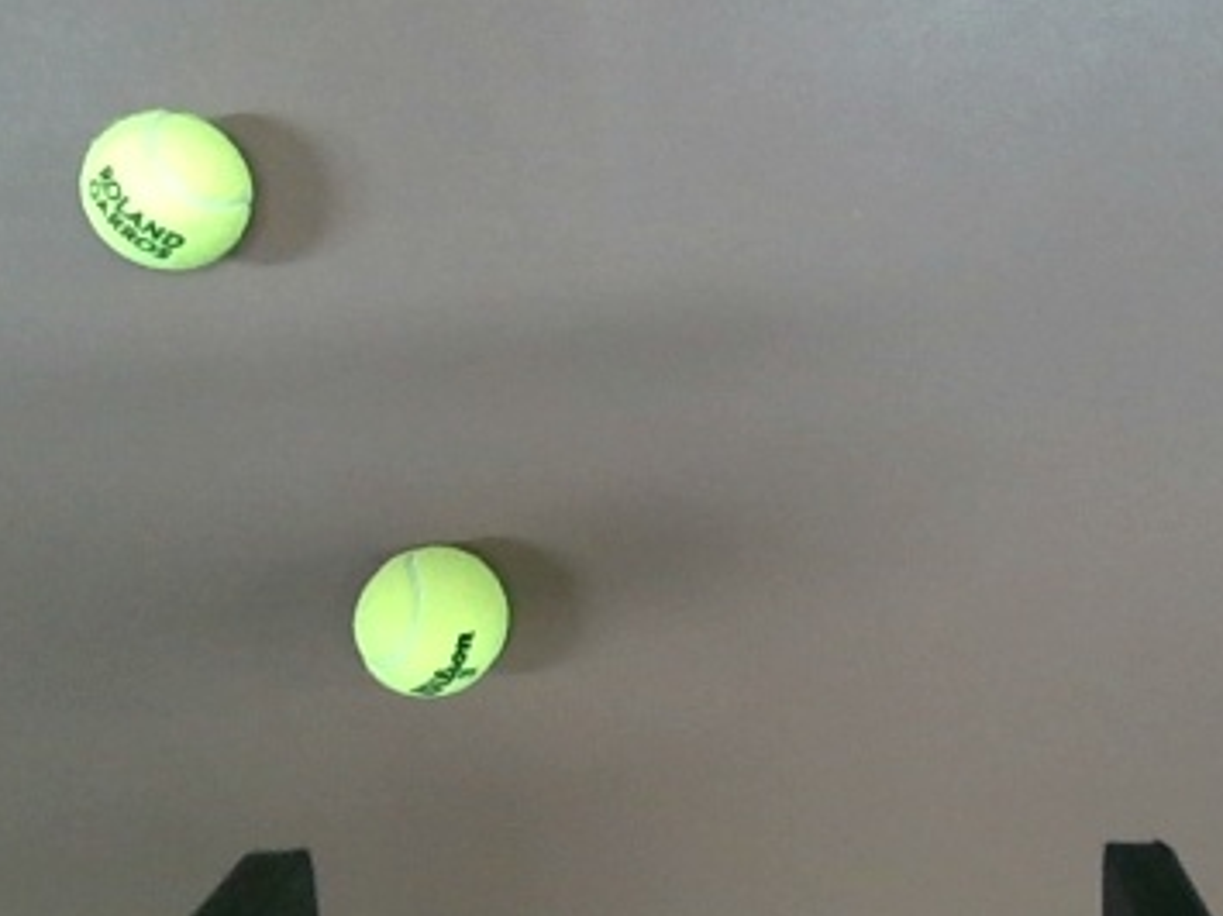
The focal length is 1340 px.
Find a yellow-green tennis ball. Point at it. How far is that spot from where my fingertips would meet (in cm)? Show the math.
Where the fingertips would meet: pixel (712, 869), depth ≈ 16.4 cm
Yellow-green tennis ball: pixel (167, 187), depth ≈ 54.9 cm
Ahead = object depth − fingertip depth = 54.9 − 16.4 = 38.5 cm
Right of the fingertips ≈ -25.1 cm
Down from the fingertips ≈ -14.1 cm
Total distance = √(ahead² + right² + down²) = √(38.5² + (-25.1)² + (-14.1)²) = 48.1 cm
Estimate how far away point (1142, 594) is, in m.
0.634
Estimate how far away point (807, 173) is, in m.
0.598
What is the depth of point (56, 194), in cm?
61.1
